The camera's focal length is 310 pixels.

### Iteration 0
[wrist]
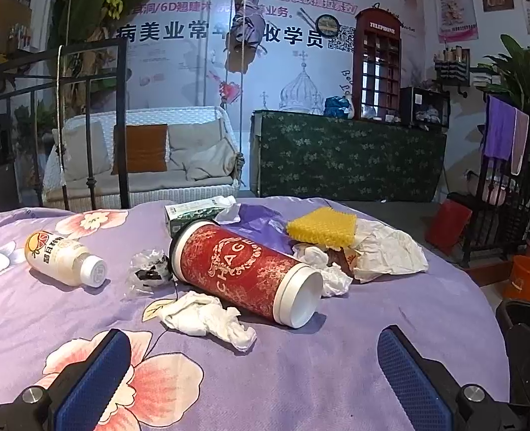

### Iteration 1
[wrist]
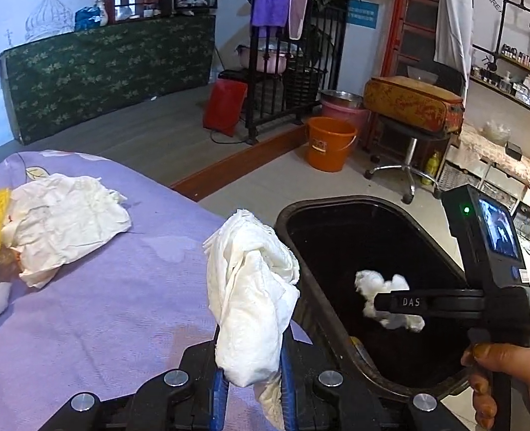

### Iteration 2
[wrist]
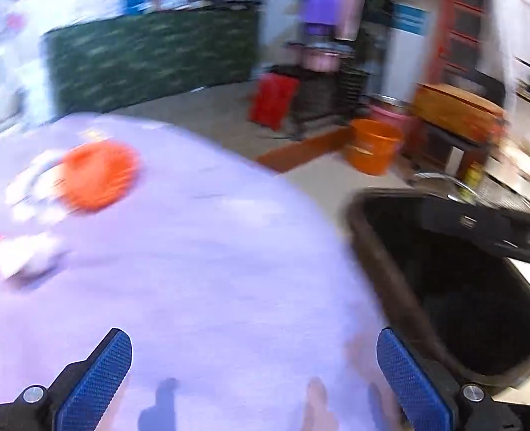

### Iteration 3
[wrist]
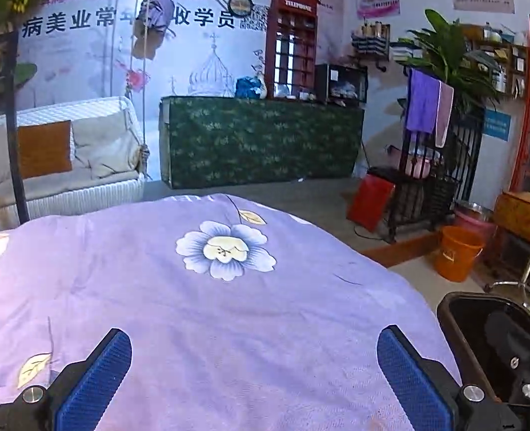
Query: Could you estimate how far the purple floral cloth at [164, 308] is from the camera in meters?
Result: About 0.32 m
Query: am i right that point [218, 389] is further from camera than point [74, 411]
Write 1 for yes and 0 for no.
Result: 1
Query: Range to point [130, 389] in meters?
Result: About 0.21 m
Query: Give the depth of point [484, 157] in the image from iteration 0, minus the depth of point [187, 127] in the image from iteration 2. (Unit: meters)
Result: -0.44 m
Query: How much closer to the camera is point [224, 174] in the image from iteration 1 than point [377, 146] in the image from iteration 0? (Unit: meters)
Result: 1.08 m
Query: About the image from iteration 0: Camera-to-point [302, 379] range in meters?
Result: About 0.22 m
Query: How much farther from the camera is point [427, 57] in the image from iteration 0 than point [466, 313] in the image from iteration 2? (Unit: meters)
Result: 2.50 m
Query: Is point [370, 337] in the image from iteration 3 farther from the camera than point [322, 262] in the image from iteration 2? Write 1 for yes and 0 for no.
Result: 1
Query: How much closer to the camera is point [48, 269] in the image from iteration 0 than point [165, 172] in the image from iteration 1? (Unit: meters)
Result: 1.08 m
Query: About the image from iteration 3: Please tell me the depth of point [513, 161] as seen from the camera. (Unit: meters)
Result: About 1.72 m
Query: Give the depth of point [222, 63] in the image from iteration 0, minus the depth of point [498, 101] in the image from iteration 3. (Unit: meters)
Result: 0.96 m
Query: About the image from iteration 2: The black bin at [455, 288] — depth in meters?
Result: About 0.39 m
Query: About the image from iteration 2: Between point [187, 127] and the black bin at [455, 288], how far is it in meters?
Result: About 1.69 m
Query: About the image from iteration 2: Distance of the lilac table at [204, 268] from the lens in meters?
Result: About 0.21 m
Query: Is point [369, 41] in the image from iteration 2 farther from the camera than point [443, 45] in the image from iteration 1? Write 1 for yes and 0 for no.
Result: 1
